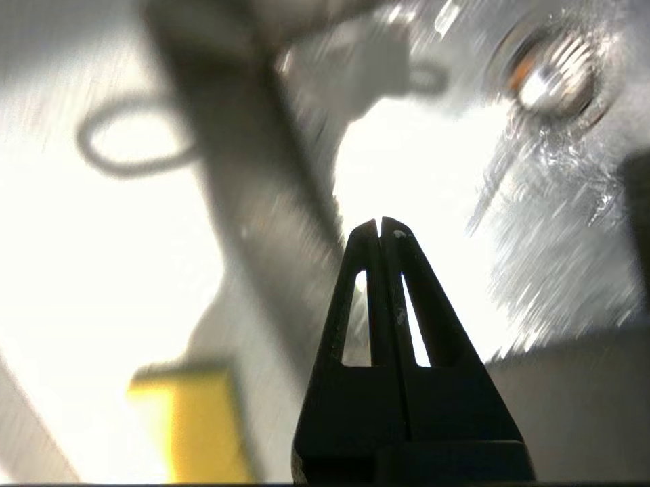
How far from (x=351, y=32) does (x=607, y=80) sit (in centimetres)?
25.1

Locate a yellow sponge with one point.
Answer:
(195, 419)

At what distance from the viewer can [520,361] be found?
1.500 feet

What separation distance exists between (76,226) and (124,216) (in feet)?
0.097

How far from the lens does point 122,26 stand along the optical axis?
0.233 m

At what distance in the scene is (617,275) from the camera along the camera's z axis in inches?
17.06

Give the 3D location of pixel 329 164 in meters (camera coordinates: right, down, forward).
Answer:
(0.005, -0.084, 0.462)

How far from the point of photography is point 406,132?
0.447 m

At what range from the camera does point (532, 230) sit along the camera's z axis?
0.445 metres

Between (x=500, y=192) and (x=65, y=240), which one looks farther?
(x=500, y=192)

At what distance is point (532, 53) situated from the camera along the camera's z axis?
0.412 meters

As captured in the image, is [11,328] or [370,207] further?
[370,207]

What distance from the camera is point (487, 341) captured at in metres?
0.464

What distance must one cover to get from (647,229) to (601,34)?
7.68 inches

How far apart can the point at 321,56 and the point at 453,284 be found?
27.2cm

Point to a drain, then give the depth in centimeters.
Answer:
(554, 74), 41.5 centimeters

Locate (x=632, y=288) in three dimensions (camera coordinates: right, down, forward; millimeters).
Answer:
(317, 46, 433)

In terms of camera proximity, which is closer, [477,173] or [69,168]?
[69,168]

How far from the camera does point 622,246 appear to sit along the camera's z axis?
42.7 centimetres
